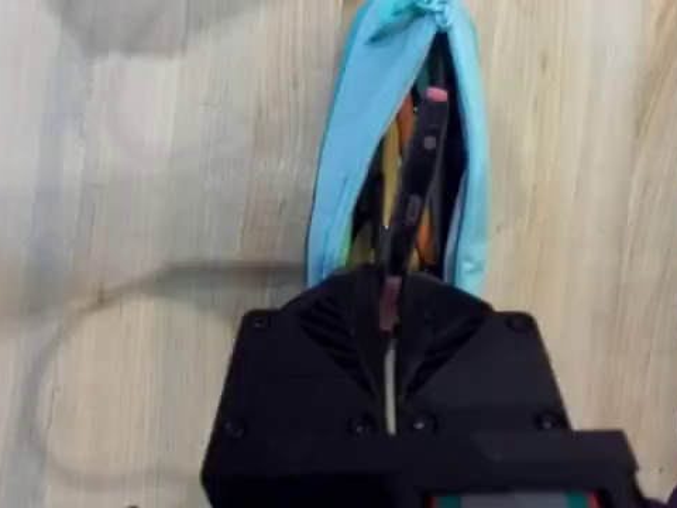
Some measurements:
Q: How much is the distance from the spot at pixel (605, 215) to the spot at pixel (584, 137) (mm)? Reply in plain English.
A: Somewhere around 59 mm.
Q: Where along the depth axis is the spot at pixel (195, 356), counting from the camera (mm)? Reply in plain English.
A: 322 mm, roughly.
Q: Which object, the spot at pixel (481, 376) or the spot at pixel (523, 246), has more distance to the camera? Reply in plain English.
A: The spot at pixel (523, 246) is further away.
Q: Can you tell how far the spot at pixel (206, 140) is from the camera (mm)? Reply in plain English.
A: Depth: 319 mm.
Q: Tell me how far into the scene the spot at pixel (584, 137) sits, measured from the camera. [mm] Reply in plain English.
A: It's about 358 mm away.
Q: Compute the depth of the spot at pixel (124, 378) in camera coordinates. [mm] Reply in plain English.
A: Estimated at 317 mm.
